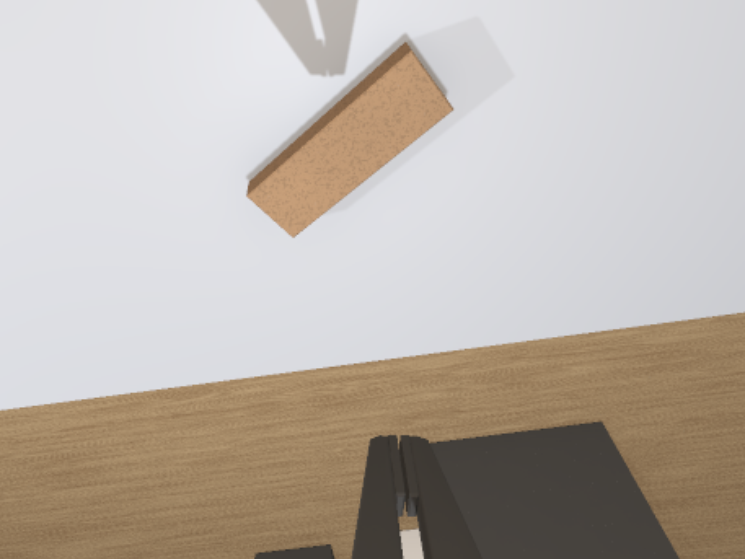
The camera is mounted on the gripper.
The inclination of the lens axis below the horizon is 52°.
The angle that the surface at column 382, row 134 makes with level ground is 0°.
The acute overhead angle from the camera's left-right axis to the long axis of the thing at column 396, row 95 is 38°.
